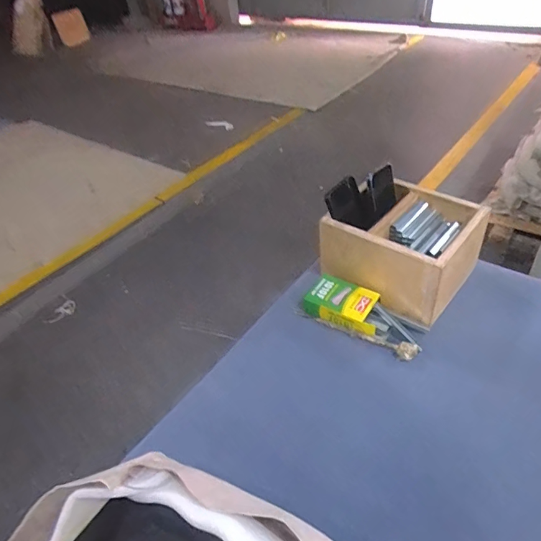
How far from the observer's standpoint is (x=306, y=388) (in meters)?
0.654

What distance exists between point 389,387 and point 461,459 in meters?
0.130

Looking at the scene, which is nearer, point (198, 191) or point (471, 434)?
point (471, 434)

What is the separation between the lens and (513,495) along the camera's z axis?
50.0cm

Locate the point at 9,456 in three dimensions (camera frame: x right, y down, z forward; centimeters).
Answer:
(-99.5, 71.0, 162.4)

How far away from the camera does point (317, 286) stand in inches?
29.26

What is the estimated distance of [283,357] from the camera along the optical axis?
0.682 metres

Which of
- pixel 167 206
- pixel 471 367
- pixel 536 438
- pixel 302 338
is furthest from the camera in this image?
pixel 167 206

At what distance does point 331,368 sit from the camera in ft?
2.183

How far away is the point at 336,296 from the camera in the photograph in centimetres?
72.4

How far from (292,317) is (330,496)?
27.3cm

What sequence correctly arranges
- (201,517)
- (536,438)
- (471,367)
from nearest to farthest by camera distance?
(201,517), (536,438), (471,367)

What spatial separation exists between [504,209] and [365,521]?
70.80 inches

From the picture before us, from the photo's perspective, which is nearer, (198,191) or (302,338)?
(302,338)

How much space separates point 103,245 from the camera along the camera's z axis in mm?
2172

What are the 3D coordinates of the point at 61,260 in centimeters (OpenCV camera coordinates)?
(-107.5, -5.0, 218.9)

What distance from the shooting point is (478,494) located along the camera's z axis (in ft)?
1.665

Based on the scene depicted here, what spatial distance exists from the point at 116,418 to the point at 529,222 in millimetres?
1964

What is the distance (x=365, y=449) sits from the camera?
0.583 m

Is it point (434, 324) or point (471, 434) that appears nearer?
point (471, 434)

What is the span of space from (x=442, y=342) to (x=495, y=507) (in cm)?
23.3

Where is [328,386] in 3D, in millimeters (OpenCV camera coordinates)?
(88, 177, 651)

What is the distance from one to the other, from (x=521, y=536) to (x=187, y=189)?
2.322 metres
